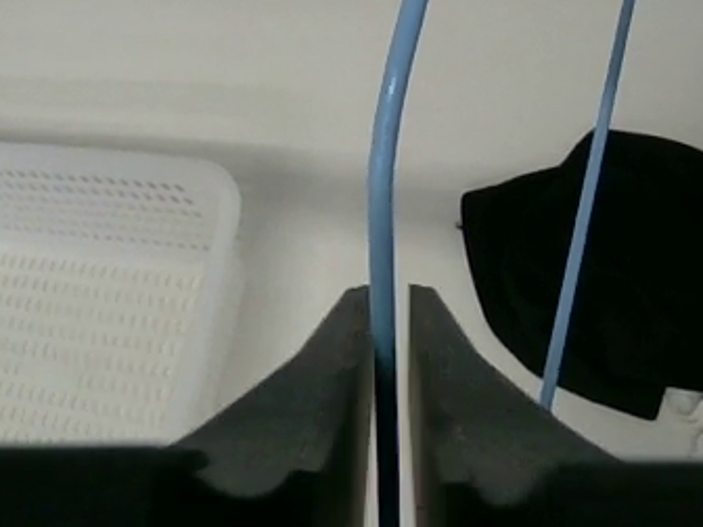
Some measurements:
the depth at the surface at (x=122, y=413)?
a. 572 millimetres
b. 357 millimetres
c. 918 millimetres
a. 572 millimetres
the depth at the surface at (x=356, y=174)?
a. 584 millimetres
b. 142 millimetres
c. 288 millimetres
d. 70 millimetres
a. 584 millimetres
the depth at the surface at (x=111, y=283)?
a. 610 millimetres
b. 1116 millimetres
a. 610 millimetres
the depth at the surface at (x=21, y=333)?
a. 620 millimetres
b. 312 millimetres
a. 620 millimetres
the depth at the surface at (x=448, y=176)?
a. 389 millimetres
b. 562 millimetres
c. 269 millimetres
b. 562 millimetres
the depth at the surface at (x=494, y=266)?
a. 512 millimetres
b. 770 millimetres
a. 512 millimetres
